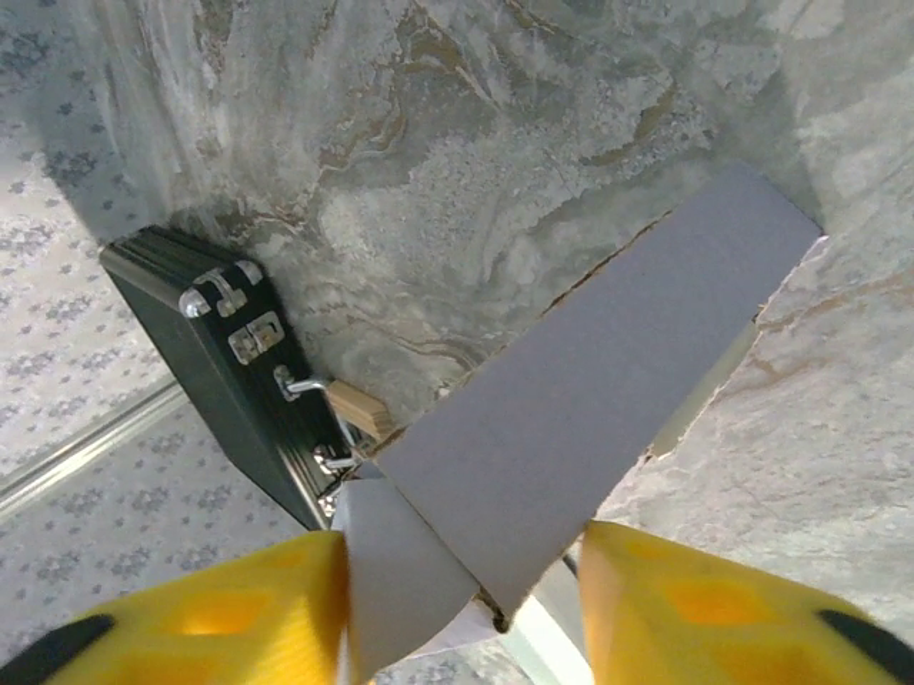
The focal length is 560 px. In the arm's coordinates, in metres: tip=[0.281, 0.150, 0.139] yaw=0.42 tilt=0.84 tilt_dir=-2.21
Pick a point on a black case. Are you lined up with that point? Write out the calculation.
Black case: at (204, 303)
Going straight down, the gripper lands at: (770, 232)
Offset right in the picture ≈ -0.307 m
Offset up in the picture ≈ -0.172 m
Picture right, in the arm's axes = (cos(yaw), sin(yaw)) = (cos(0.42), sin(0.42)) = (0.913, 0.408)
Picture up, in the arm's axes = (-sin(yaw), cos(yaw)) = (-0.408, 0.913)
Move = offset right · picture right + offset up · picture up = -0.307 · (0.913, 0.408) + (-0.172) · (-0.408, 0.913) = (-0.210, -0.282) m
Target = tip + move = (0.281, 0.150) + (-0.210, -0.282) = (0.071, -0.132) m
Distance to move = √((-0.210)² + (-0.282)²) = 0.352 m
Lined up (within 0.02 m)? 0.352 ≥ 0.02, so no
